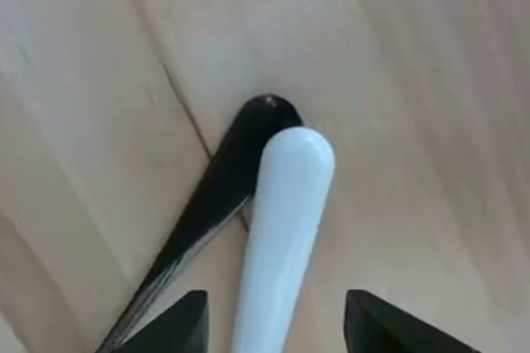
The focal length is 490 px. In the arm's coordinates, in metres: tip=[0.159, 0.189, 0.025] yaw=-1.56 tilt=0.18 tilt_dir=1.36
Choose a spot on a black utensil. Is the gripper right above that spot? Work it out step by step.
Black utensil: pixel (191, 235)
Spot straight below the gripper: (295, 276)
Error right in the picture ~ -0.029 m
Error up in the picture ~ 0.008 m
Picture right, in the arm's axes = (cos(yaw), sin(yaw)) = (cos(-1.56), sin(-1.56)) = (0.011, -1.000)
Picture up, in the arm's axes = (-sin(yaw), cos(yaw)) = (1.000, 0.011)
Move = error right * picture right + error up * picture up = -0.029 * (0.011, -1.000) + 0.008 * (1.000, 0.011) = (0.008, 0.029) m
New position = tip + move = (0.159, 0.189) + (0.008, 0.029) = (0.167, 0.218) m
Distance to move = sqrt(0.008**2 + 0.029**2) = 0.030 m
Lined up (within 0.02 m)? 0.030 >= 0.02, so no
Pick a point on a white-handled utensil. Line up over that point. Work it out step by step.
White-handled utensil: pixel (267, 271)
Spot straight below the gripper: (295, 276)
Error right in the picture ~ -0.007 m
Error up in the picture ~ 0.002 m
Picture right, in the arm's axes = (cos(yaw), sin(yaw)) = (cos(-1.56), sin(-1.56)) = (0.011, -1.000)
Picture up, in the arm's axes = (-sin(yaw), cos(yaw)) = (1.000, 0.011)
Move = error right * picture right + error up * picture up = -0.007 * (0.011, -1.000) + 0.002 * (1.000, 0.011) = (0.002, 0.007) m
New position = tip + move = (0.159, 0.189) + (0.002, 0.007) = (0.161, 0.196) m
Distance to move = sqrt(0.002**2 + 0.007**2) = 0.007 m
Lined up already (within 0.02 m)? 0.007 < 0.02, so yes
